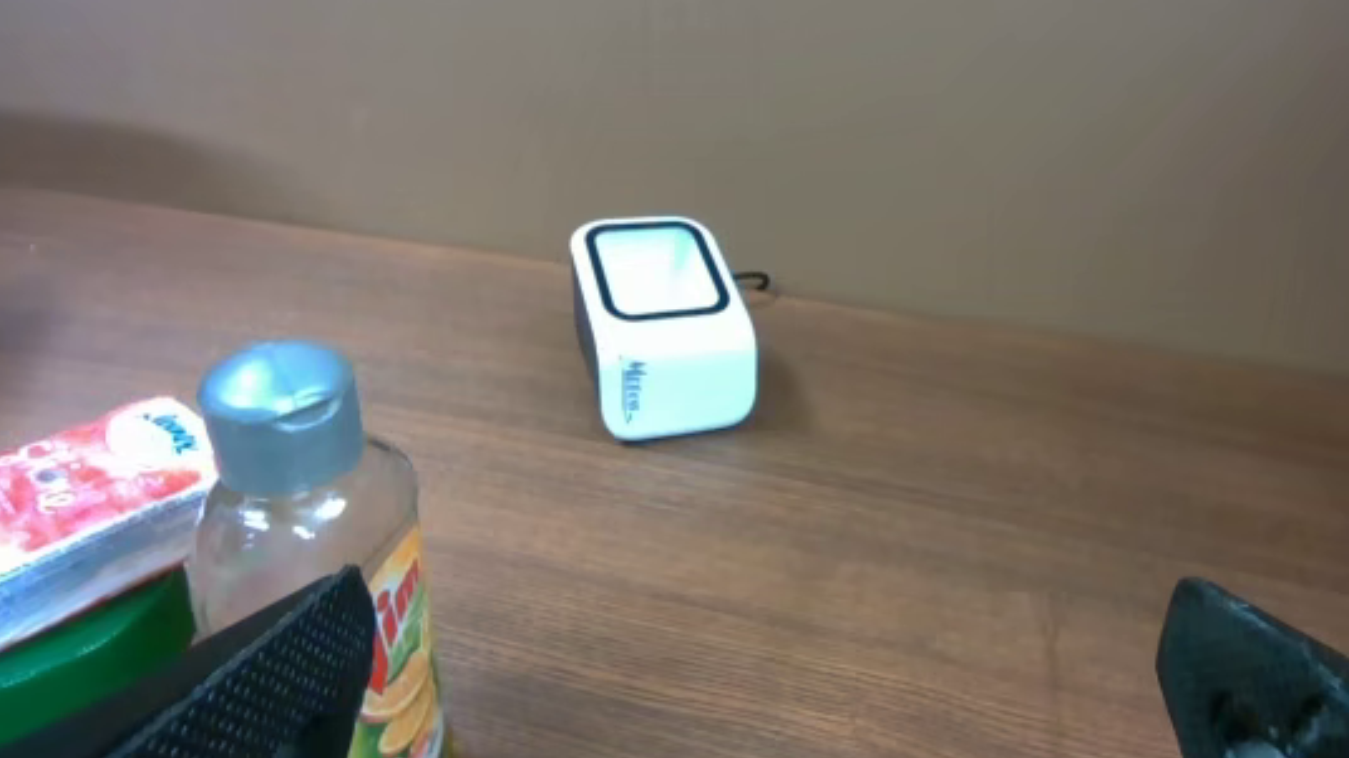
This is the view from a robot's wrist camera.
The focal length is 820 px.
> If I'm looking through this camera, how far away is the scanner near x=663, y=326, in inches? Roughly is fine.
I'd say 18 in.
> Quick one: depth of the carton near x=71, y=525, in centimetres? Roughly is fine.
Roughly 21 cm from the viewpoint.
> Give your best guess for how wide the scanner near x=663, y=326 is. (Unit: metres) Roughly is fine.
Maybe 0.09 m.
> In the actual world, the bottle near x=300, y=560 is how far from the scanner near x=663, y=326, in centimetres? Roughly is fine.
It's about 27 cm.
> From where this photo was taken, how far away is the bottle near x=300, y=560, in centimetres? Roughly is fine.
Somewhere near 19 cm.
